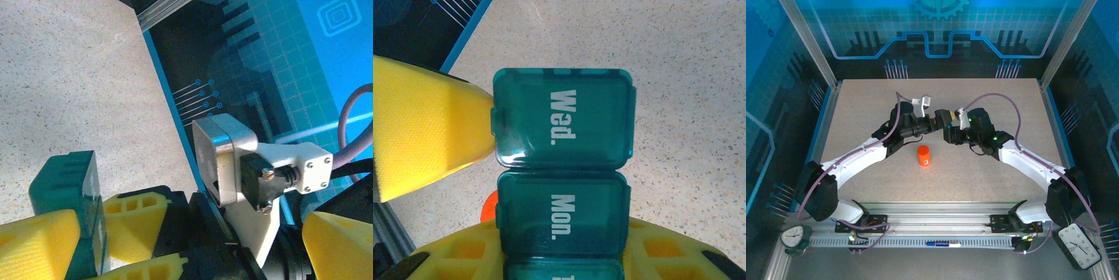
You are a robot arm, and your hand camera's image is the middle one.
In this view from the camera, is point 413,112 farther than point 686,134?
No

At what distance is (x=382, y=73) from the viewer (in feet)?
0.212

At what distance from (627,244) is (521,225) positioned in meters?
0.033

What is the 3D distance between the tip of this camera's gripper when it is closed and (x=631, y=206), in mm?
183

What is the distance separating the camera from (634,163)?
271mm

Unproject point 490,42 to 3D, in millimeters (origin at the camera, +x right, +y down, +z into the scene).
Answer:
(-165, -236, 536)

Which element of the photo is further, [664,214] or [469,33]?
[469,33]

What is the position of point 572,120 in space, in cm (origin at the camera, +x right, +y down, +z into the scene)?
(0.4, -0.6, 6.6)

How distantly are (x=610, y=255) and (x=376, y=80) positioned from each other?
0.086 m

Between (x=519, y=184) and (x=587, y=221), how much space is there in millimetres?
23

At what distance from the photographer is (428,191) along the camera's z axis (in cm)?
44.7

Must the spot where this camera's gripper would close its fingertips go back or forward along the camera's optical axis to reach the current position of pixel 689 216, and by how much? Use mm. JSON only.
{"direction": "forward", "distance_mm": 132}

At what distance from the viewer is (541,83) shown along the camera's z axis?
6.5 centimetres

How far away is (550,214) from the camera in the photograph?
6.8 centimetres

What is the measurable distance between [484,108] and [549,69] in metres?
0.024

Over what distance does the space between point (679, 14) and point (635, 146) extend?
0.651 feet

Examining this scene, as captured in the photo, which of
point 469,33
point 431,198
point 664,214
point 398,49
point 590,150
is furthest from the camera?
point 469,33

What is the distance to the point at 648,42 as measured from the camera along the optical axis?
32.1 cm

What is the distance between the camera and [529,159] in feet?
0.222

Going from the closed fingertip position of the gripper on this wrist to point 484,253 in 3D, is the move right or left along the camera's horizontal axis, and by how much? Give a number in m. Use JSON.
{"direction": "left", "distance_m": 0.022}

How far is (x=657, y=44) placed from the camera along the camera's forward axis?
0.312 m

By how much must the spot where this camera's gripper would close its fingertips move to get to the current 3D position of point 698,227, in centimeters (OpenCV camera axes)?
(13.2, 4.7, 12.5)

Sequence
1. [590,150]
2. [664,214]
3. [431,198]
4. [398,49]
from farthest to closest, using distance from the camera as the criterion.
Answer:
[398,49], [431,198], [664,214], [590,150]

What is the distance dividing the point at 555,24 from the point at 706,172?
368 mm

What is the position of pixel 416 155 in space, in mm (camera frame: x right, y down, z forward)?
(-44, 4, 69)

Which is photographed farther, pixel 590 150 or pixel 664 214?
pixel 664 214

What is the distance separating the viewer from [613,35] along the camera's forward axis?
0.356m
